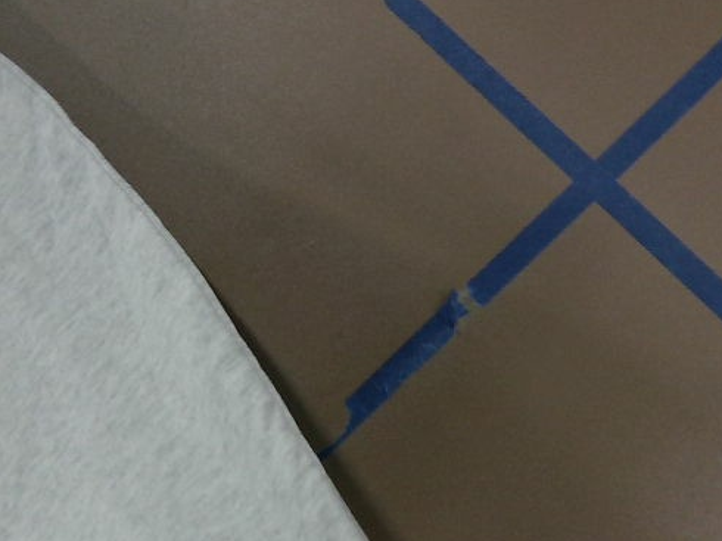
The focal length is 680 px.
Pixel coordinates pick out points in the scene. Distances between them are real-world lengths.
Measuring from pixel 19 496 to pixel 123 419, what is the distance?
4.5 cm

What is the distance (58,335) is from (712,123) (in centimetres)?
24.0

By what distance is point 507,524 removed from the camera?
0.765 feet

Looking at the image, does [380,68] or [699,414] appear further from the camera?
[380,68]

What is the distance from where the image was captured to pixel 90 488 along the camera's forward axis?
0.224 meters

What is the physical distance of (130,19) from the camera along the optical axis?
10.81 inches

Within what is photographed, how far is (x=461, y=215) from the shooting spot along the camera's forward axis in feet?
0.819

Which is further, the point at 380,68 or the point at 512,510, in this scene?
the point at 380,68

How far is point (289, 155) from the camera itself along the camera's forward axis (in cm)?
26.0

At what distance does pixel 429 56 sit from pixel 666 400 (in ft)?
0.487

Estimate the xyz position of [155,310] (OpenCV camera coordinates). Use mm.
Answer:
(-71, 14, 232)

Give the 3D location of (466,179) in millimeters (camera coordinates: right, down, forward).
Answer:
(38, -33, 251)

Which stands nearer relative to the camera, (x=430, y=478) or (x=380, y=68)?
(x=430, y=478)

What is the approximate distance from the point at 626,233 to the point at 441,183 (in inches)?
2.63

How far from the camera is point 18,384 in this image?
0.232m

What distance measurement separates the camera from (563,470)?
9.21 inches

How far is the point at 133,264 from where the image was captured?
9.30 inches

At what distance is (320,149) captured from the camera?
0.849 feet

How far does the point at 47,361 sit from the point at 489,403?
0.155 meters

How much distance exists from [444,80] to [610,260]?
8.9cm

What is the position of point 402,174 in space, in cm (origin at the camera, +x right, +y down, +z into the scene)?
(1.5, -3.5, 25.4)
